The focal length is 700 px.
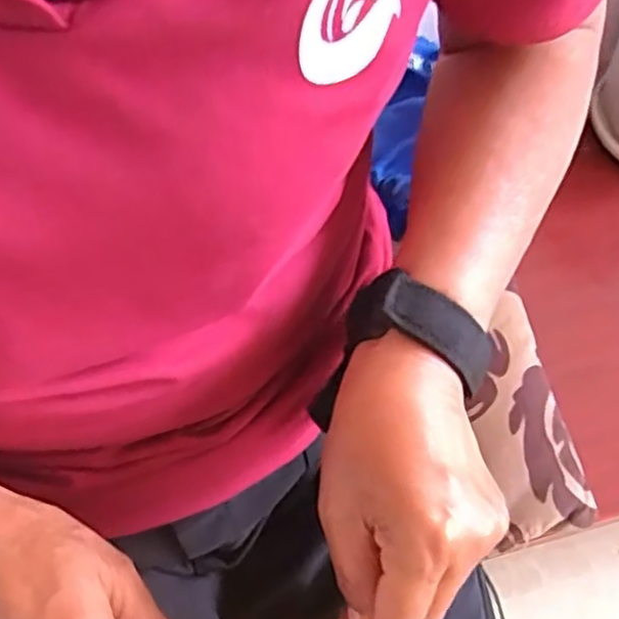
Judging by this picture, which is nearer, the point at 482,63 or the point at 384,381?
the point at 384,381

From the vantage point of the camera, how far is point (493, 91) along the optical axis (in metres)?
0.33

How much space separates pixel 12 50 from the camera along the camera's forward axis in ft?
0.57

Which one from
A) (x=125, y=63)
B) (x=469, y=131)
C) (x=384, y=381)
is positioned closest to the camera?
(x=125, y=63)

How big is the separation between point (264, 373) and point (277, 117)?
150 millimetres

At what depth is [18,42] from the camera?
0.17 m

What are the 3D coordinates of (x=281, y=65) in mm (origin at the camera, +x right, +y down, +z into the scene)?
(-7, -57, 187)

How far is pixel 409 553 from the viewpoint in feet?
0.77

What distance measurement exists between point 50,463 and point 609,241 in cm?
56.8

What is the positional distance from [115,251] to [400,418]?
0.12 m

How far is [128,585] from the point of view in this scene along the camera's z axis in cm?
26.5

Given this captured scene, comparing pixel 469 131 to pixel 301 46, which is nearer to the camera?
pixel 301 46

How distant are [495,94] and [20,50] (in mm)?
212

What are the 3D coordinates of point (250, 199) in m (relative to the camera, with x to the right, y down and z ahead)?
(-0.017, -0.029, 0.207)

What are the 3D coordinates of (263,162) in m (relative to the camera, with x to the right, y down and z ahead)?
(-0.012, -0.038, 0.201)

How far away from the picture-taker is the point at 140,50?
176 mm

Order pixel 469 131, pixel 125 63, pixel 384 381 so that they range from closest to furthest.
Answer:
1. pixel 125 63
2. pixel 384 381
3. pixel 469 131

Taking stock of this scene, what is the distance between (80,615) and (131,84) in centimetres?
17.9

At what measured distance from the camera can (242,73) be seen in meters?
0.18

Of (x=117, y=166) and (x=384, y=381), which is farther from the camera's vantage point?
(x=384, y=381)

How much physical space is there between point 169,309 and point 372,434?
8.7 cm

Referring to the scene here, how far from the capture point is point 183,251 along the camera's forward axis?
211 mm

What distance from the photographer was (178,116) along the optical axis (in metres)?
0.18
